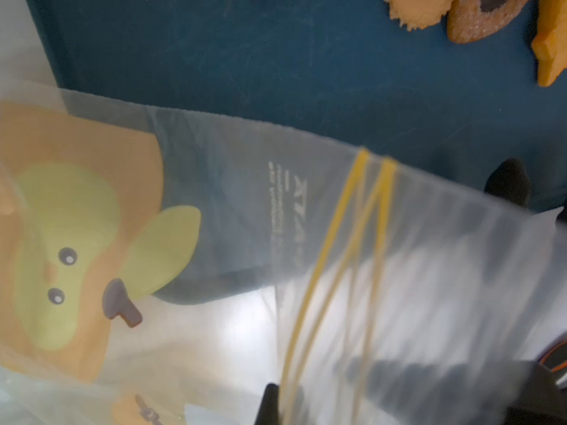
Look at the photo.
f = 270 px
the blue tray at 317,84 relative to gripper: Right 1.9cm, then up 9.3cm, then forward 11.5cm.
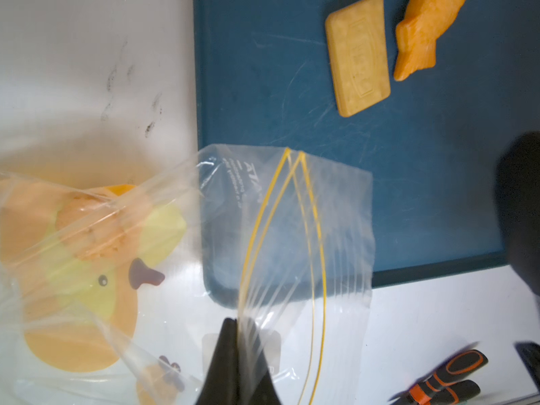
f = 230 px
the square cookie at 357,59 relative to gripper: Right 7.3cm, then up 9.8cm, then forward 9.9cm.
